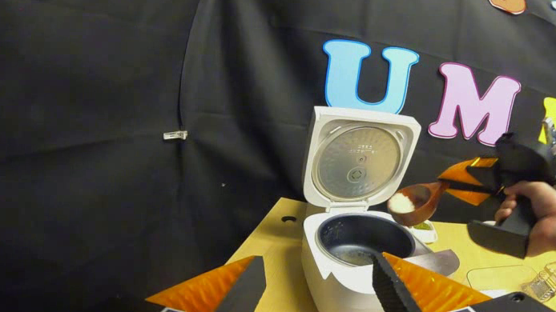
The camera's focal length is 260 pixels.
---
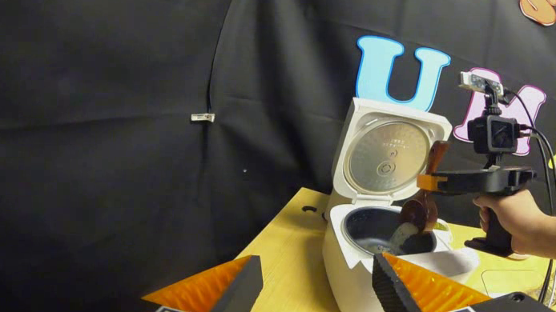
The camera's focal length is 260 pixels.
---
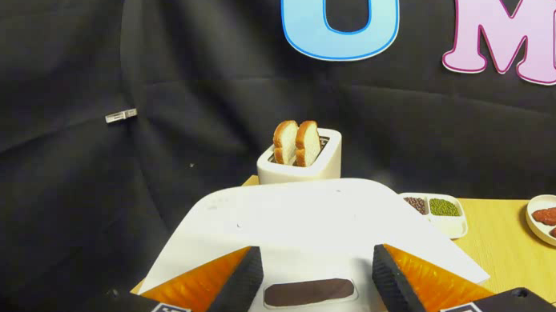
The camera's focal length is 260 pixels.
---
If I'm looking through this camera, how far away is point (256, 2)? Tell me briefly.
It's about 53.8 centimeters away.
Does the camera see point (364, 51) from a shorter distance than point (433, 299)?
Nope
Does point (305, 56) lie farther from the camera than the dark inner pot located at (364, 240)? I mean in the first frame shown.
Yep
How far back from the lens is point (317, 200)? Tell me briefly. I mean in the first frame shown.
55.2 centimeters from the camera.
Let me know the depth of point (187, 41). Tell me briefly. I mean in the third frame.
Around 63.4 centimeters.
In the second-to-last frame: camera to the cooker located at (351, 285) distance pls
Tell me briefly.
I'd estimate 34.5 centimeters.
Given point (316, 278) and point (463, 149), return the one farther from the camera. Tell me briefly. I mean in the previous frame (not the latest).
Point (463, 149) is deeper.
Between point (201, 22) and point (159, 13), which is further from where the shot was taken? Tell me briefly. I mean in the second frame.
point (201, 22)
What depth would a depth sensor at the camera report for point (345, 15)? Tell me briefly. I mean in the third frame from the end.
About 73.4 centimeters from the camera.
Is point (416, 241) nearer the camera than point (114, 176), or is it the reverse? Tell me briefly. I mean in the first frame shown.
Closer: point (416, 241)
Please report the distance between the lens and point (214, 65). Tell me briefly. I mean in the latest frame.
64.9 centimeters from the camera.
